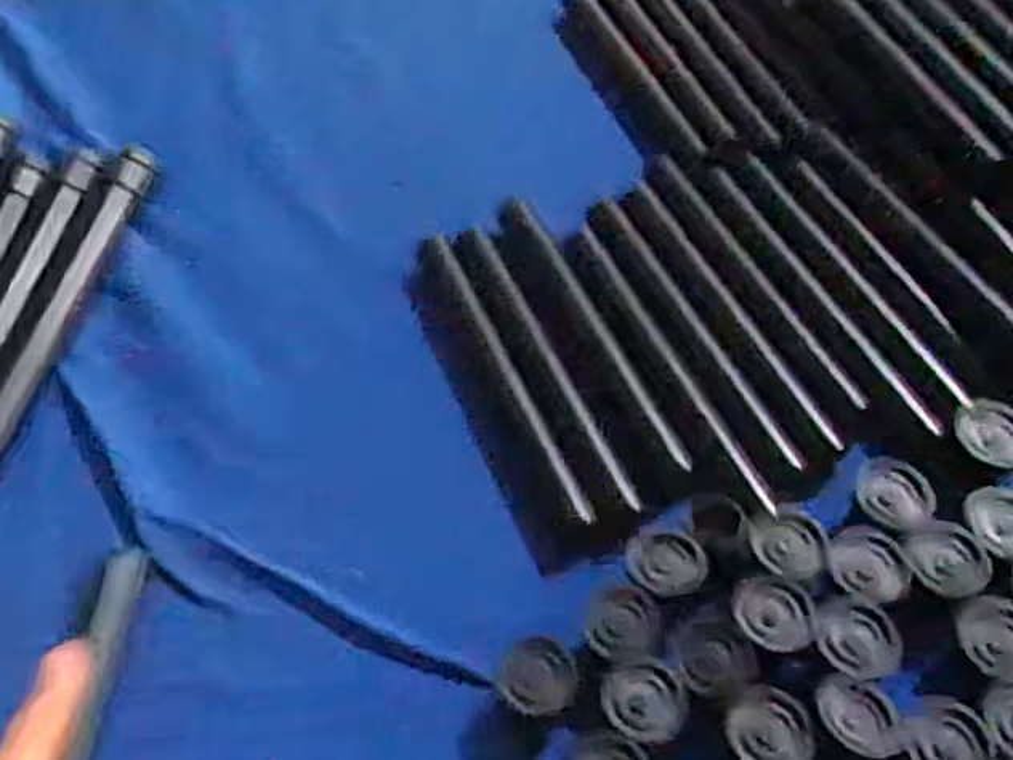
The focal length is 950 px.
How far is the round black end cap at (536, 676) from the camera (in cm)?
42.7
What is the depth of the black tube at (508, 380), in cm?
54.3
